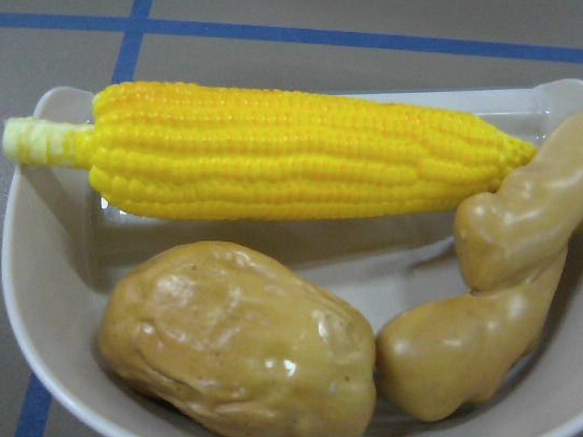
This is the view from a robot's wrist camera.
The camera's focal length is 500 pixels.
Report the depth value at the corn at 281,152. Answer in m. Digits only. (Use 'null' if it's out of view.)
0.162
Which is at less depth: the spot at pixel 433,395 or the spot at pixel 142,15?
spot at pixel 433,395
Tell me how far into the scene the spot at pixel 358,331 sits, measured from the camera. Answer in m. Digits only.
0.142
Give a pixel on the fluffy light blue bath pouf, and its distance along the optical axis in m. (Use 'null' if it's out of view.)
null
